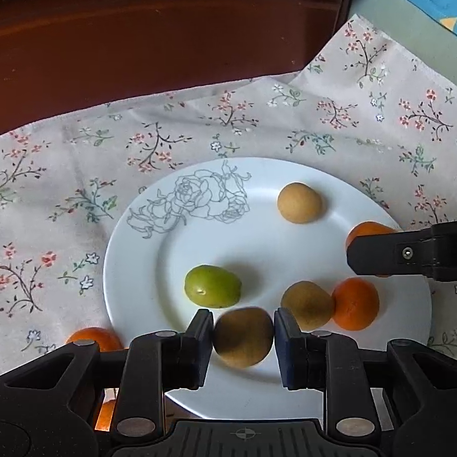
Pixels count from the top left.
Taking the tan round fruit at (299, 202) as the fixed target, in which direction, right or left, must the white plate at (141, 263) travel within the frame?
[A] left
[B] right
[B] right
Does the tan round fruit at (299, 202) have a width larger than 0.5 inches?
[A] Yes
[B] No
[A] Yes
If the tan round fruit at (299, 202) is the reference, is the brown kiwi-like fruit at (244, 336) closer to the camera or farther away?
[A] farther
[B] closer
[B] closer
quick one: does the brown kiwi-like fruit at (244, 336) move right or left to get to the white plate at (141, 263)?
[A] right
[B] left
[B] left
With the camera as the reference point, is the brown kiwi-like fruit at (244, 336) farther or closer than the green fruit at (212, 285)?
[A] closer
[B] farther
[A] closer
